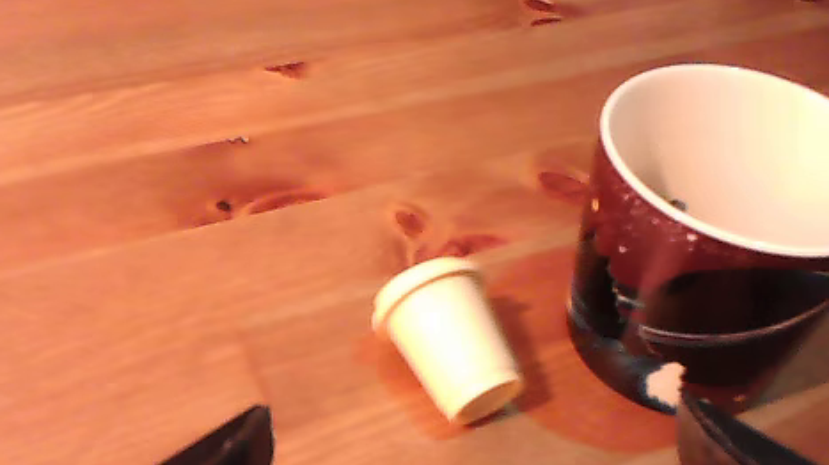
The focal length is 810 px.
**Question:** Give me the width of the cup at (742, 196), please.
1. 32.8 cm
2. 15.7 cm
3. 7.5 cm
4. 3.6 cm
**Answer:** 3

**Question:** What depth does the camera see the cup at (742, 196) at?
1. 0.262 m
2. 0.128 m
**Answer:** 1

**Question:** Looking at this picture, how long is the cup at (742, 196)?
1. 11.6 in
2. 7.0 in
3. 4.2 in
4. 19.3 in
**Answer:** 3

